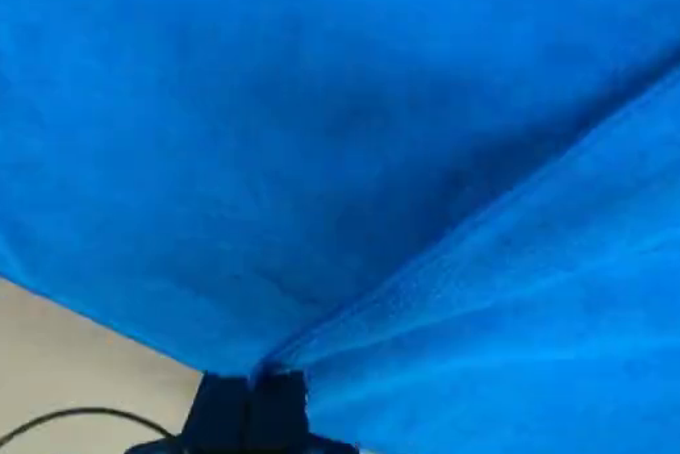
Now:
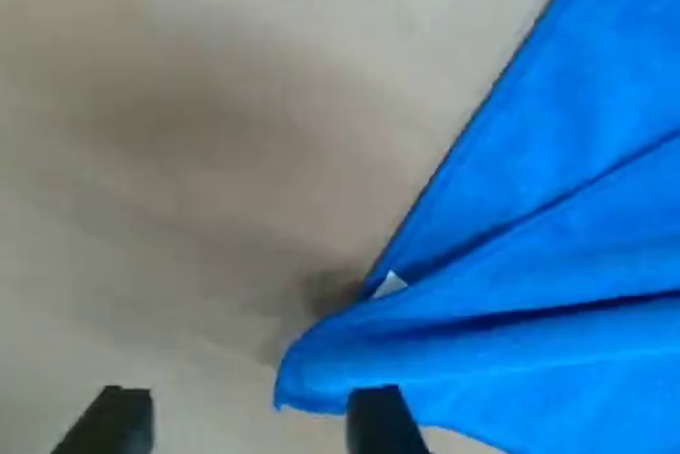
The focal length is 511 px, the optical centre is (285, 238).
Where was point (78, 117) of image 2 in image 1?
out of view
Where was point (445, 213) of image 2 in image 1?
out of view
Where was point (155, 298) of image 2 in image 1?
out of view
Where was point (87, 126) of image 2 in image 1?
out of view
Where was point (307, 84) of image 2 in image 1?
out of view
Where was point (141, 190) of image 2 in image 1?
out of view
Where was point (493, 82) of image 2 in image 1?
out of view
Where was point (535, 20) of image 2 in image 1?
out of view
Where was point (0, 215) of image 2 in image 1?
out of view
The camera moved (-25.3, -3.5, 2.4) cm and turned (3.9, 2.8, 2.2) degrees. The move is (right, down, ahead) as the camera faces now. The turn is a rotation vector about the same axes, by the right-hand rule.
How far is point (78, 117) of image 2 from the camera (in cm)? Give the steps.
Match in image 1: out of view, so can't triangulate
Depth ≈ 20.9 cm
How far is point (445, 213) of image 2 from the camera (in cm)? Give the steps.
Match in image 1: out of view, so can't triangulate
Depth ≈ 21.1 cm
